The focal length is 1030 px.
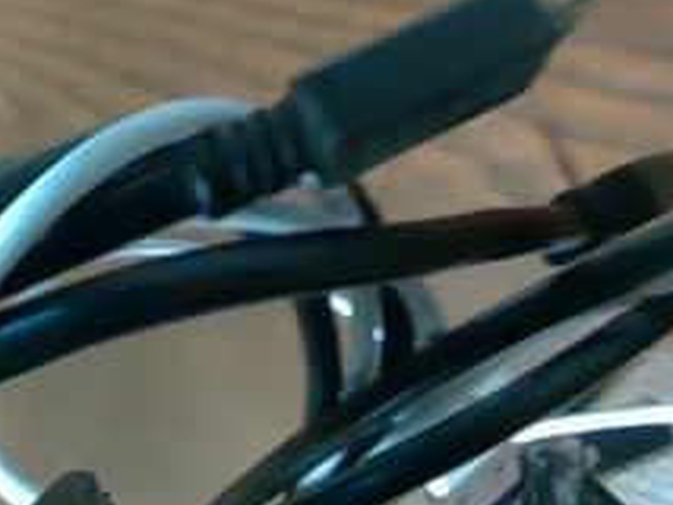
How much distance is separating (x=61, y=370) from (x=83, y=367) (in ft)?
0.05

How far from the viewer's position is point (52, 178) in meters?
0.07

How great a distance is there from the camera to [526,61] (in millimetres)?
81

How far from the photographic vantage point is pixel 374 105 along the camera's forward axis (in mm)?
77

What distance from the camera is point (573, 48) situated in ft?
0.90

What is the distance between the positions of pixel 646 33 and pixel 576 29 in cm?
2.3

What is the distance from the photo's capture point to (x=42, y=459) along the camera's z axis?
423 millimetres

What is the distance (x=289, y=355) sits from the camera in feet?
1.10

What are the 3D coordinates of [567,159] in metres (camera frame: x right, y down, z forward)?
(0.061, -0.025, 0.274)

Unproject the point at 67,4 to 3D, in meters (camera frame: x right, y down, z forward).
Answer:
(-0.114, -0.105, 0.424)

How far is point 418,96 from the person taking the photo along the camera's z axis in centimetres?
7.8

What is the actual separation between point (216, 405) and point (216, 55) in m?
0.12

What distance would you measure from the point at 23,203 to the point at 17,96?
15.67 inches

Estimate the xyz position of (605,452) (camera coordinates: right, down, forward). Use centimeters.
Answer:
(6.7, 5.0, 26.5)

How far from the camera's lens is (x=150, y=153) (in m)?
0.08

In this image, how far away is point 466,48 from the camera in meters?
0.08
